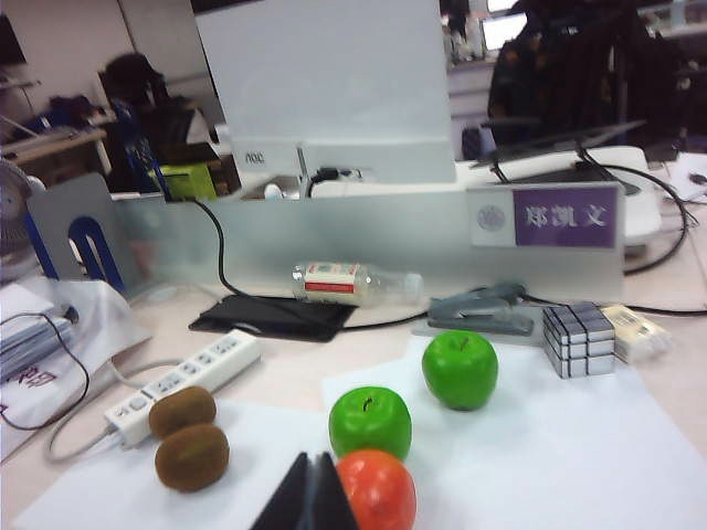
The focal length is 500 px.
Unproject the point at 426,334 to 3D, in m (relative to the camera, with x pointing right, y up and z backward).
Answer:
(0.091, -0.096, -0.684)

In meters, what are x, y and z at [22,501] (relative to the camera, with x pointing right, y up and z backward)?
(-0.362, -0.256, -0.536)

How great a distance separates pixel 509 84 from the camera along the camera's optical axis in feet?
9.25

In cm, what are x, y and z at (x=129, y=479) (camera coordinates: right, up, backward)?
(-24.6, -23.2, -54.0)

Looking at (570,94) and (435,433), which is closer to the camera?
(435,433)

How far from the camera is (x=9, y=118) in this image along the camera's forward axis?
11.479 feet

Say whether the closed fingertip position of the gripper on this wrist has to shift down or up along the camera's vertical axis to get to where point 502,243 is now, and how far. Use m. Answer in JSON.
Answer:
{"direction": "up", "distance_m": 0.065}

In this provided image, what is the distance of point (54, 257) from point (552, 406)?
32.31 inches

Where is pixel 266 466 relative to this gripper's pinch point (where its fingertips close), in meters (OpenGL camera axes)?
(-0.087, -0.173, -0.426)

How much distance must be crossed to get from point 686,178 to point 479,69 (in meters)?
3.01

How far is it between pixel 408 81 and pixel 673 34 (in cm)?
336.6

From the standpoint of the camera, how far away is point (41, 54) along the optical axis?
375.5 centimetres

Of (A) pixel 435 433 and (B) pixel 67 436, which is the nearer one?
(A) pixel 435 433

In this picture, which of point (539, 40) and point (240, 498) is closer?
point (240, 498)

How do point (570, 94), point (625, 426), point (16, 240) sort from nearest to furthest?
point (625, 426), point (16, 240), point (570, 94)

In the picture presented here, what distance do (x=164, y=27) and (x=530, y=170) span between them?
4680 millimetres

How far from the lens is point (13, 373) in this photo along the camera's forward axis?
716 millimetres

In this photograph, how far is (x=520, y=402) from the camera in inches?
21.22

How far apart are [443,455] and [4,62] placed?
4.22m

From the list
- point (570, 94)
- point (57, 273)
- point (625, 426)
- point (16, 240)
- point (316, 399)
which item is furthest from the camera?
point (570, 94)

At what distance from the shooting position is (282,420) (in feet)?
1.91

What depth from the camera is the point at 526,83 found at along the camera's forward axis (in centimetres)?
274.6

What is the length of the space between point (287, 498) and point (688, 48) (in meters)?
4.09

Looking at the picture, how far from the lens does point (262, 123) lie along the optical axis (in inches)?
39.99

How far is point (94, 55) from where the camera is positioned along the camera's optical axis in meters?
4.13

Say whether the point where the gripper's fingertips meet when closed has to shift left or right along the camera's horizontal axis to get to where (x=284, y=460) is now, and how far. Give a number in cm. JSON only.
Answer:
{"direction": "left", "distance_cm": 6.9}

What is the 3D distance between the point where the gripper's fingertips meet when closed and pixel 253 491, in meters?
0.45
